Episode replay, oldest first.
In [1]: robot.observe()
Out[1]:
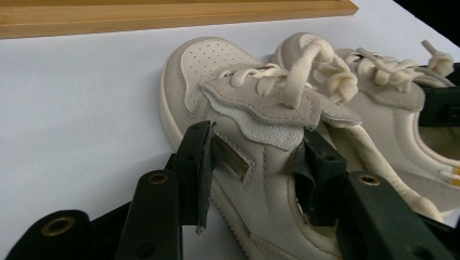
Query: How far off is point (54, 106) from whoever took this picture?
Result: It's 5.3 inches away.
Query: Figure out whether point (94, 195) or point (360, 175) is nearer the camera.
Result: Point (360, 175) is in front.
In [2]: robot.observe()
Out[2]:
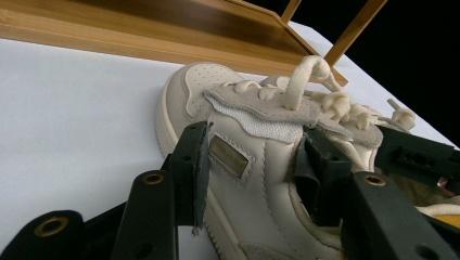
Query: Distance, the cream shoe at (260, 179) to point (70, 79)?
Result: They're about 5.5 inches apart.
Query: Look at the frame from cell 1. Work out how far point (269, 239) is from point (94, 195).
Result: It comes to 3.4 inches.
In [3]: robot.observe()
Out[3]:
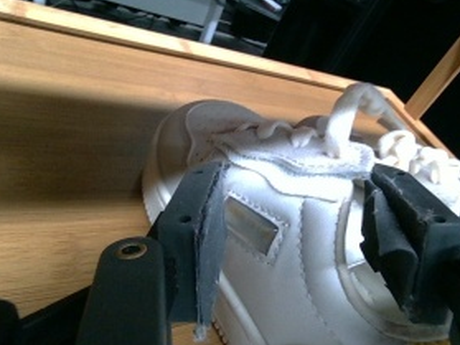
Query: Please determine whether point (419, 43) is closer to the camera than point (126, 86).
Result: no
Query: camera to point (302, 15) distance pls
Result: Approximately 54.8 inches.
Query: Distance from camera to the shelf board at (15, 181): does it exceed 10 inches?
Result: no
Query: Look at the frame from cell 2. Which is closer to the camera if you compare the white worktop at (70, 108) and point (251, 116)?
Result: point (251, 116)
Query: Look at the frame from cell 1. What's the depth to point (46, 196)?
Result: It's 4.3 inches away.
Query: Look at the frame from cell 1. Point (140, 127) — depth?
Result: Point (140, 127) sits about 5.7 inches away.
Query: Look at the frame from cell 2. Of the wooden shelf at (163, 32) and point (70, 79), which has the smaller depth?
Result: Point (70, 79), by the look of it.
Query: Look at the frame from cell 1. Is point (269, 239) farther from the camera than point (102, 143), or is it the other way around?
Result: Point (102, 143).
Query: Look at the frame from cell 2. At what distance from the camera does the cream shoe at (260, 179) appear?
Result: Estimated at 3.4 inches.
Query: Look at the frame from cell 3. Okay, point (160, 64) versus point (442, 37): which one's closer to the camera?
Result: Closer: point (160, 64)
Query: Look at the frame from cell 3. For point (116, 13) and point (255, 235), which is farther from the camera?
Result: Point (116, 13) is the more distant one.
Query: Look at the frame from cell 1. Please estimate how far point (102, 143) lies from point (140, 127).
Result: Somewhere around 0.9 inches.
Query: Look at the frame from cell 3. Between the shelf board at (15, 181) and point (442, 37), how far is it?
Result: Close to 52.1 inches.
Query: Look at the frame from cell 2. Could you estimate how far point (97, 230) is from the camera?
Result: That's 2.5 inches.
